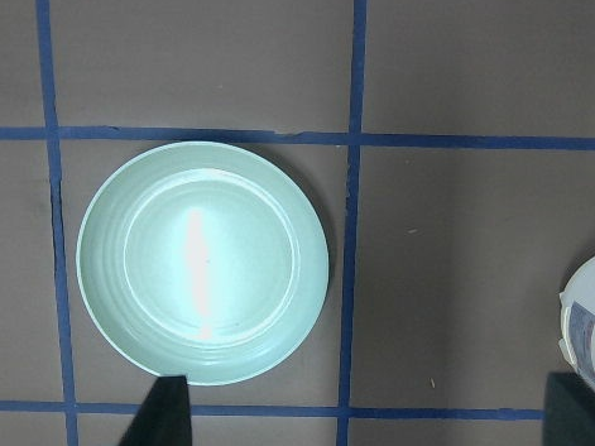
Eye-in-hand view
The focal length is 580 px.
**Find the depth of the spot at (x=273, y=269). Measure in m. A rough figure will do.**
Its depth is about 0.49 metres.

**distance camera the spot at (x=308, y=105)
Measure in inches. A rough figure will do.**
It's roughly 19 inches from the lens.

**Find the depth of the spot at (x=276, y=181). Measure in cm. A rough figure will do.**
The camera is 48 centimetres from the spot at (x=276, y=181).

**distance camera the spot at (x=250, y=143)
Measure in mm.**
About 480 millimetres.

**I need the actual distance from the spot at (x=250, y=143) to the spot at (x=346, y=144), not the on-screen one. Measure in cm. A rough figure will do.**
That's roughly 8 centimetres.

